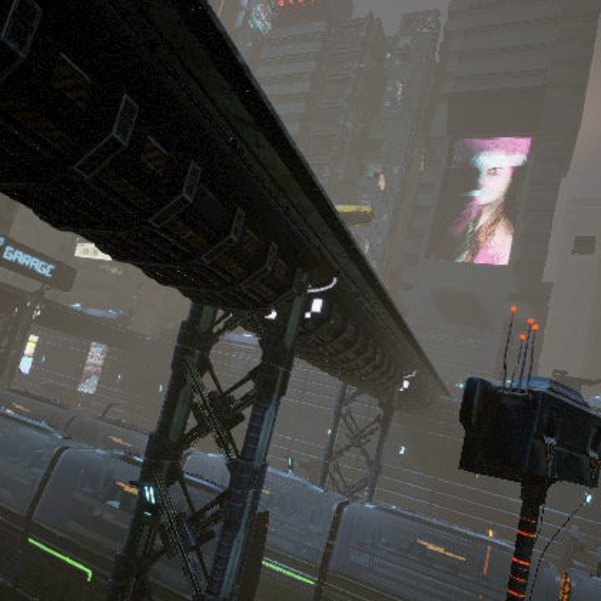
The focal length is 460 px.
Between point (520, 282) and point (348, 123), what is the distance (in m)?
29.8

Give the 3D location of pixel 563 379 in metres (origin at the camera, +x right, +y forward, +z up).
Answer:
(19.76, 34.42, -6.14)

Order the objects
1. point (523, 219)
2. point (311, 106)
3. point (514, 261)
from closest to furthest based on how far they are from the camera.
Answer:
point (514, 261) → point (523, 219) → point (311, 106)

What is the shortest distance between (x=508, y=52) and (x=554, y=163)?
12531mm

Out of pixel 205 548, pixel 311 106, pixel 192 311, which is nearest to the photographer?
pixel 192 311

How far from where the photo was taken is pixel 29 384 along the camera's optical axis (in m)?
51.9

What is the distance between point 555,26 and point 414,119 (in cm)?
1595

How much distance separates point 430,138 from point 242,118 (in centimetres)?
5658

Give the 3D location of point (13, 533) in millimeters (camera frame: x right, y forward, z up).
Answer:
(-10496, 15705, -8524)

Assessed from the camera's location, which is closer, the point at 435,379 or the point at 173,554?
the point at 173,554

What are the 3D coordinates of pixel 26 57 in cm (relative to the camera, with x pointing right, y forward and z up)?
(-258, 452, 224)

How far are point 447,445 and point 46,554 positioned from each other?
27102mm

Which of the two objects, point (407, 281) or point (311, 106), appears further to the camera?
point (311, 106)

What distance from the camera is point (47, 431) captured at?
17.9m

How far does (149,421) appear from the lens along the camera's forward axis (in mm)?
43995

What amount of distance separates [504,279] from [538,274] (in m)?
5.16

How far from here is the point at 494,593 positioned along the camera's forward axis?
15.4 m

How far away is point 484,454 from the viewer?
7.22 m

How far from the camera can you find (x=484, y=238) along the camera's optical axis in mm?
68272

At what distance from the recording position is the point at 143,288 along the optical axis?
242 feet

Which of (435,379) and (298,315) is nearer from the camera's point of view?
(298,315)

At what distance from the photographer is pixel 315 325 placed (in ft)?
41.1

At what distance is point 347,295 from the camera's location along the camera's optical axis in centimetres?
1296
